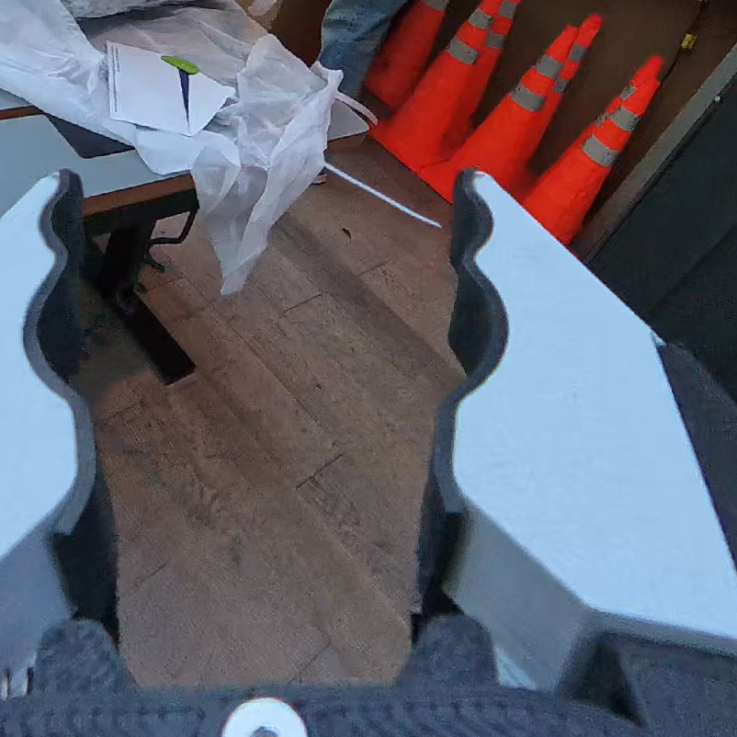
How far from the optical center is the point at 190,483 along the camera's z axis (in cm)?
151.8

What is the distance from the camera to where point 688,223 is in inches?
84.92

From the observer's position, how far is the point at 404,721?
58mm

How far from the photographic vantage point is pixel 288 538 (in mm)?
1549
